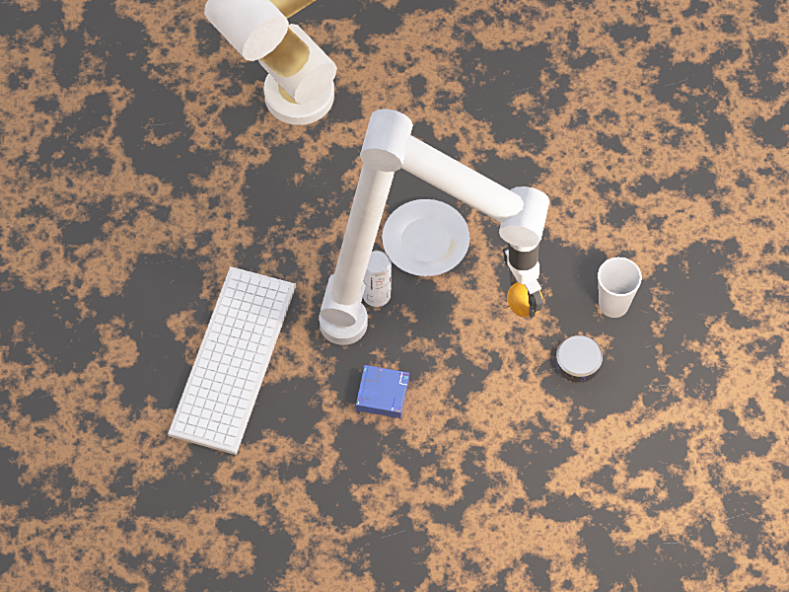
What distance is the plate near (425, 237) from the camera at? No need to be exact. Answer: 4.0 m
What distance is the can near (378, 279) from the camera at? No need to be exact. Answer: 3.8 m
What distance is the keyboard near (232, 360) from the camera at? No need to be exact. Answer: 3.9 m
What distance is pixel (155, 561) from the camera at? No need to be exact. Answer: 3.7 m
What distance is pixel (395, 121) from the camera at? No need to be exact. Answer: 3.3 m
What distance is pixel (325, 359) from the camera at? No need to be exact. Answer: 3.9 m
